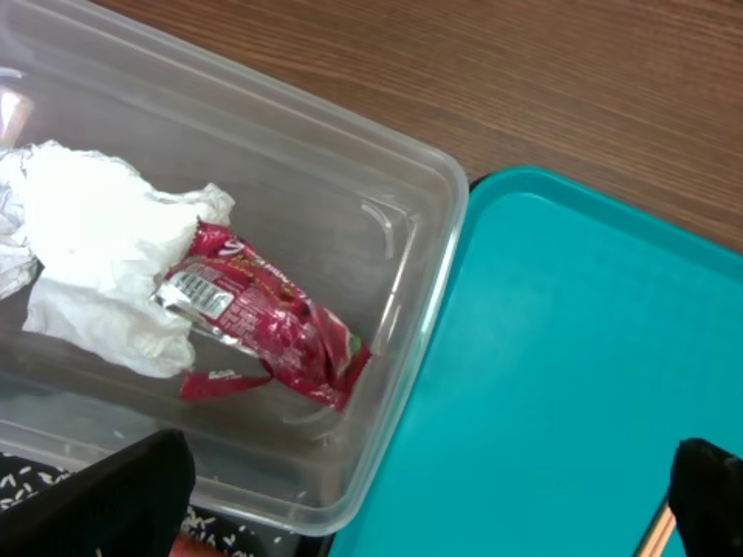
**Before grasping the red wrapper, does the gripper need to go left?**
Yes.

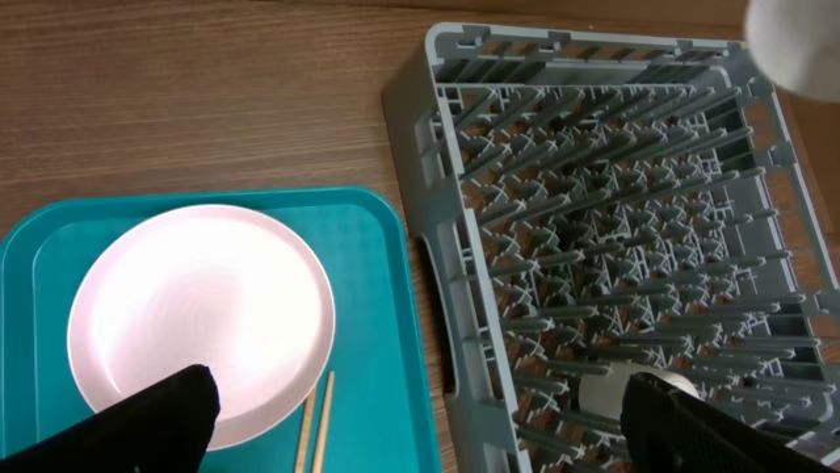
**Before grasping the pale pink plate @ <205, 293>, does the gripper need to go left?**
Yes.

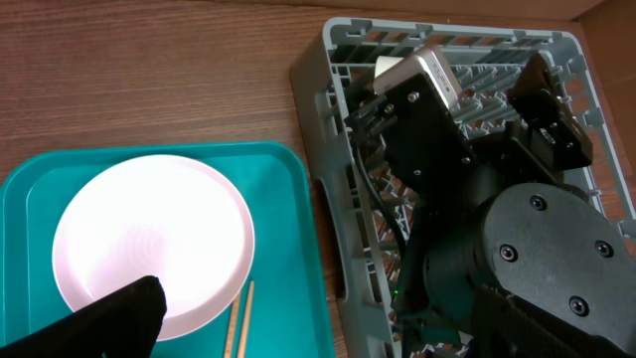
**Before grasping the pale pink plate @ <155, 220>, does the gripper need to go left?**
Yes.

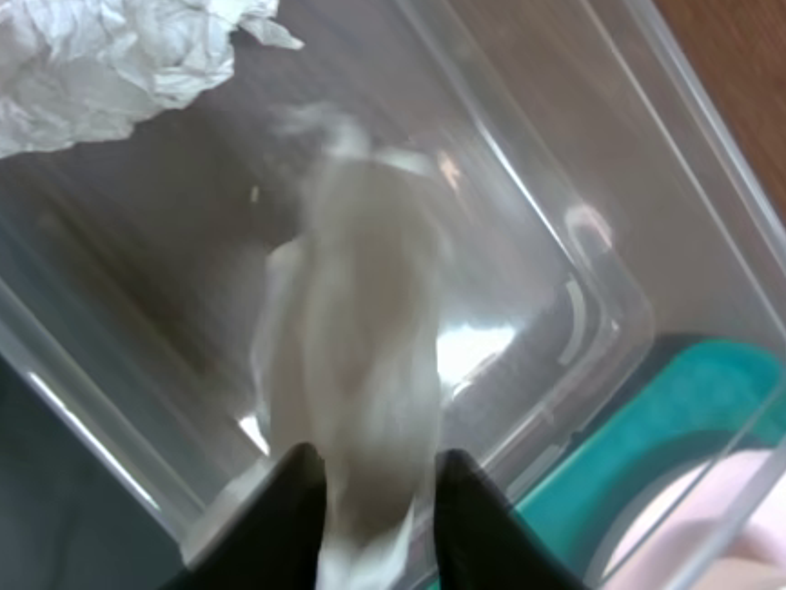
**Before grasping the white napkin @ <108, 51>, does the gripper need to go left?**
Yes.

